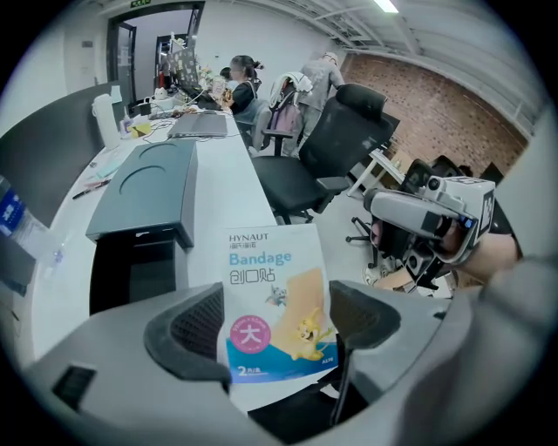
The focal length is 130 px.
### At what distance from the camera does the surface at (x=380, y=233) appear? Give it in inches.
5.6 inches.

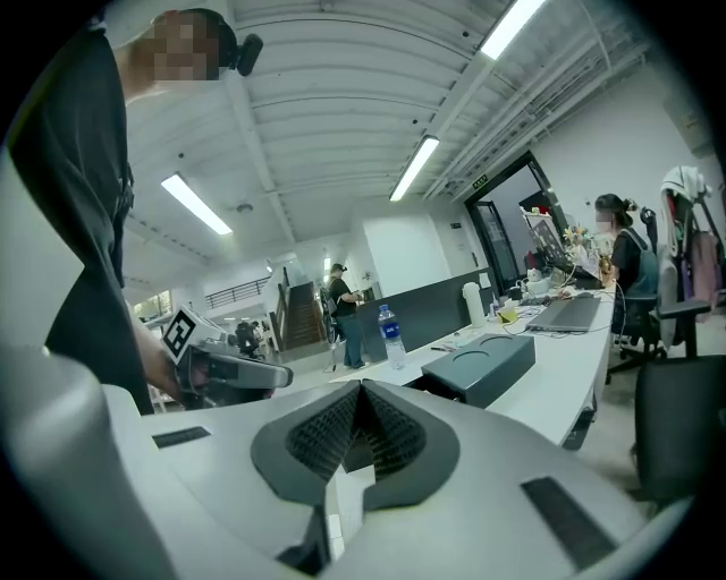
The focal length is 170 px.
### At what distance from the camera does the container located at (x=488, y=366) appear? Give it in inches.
10.6 inches.

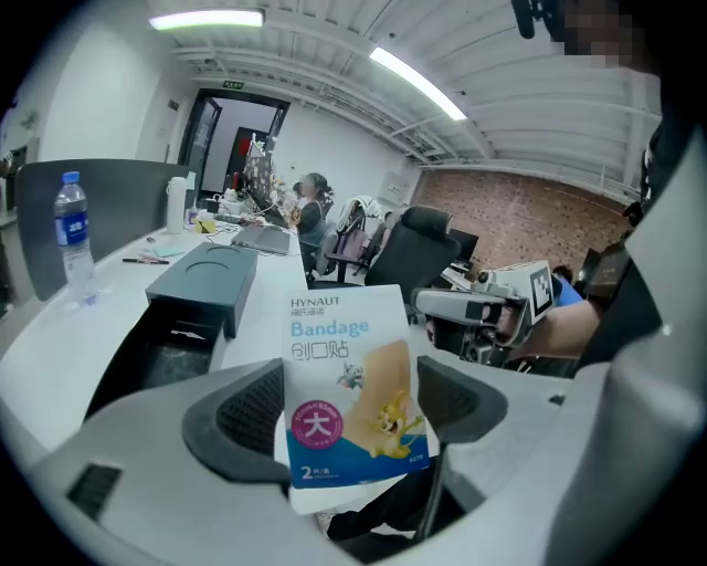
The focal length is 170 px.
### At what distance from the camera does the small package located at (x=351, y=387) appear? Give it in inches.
3.2 inches.

